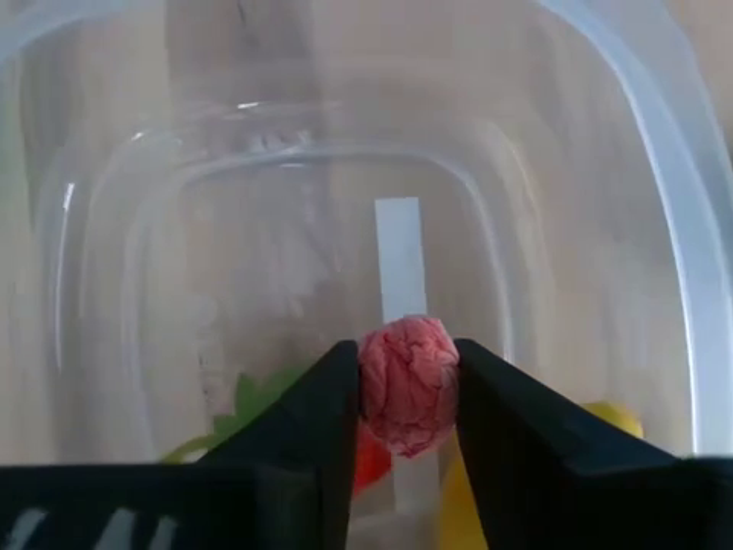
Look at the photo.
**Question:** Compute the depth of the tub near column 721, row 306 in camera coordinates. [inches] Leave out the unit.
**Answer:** 5.7

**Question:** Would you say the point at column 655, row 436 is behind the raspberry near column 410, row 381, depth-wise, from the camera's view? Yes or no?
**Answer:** yes

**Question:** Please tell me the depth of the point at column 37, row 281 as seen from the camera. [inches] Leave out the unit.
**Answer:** 5.5

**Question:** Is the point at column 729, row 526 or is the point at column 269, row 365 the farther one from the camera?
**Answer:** point at column 269, row 365

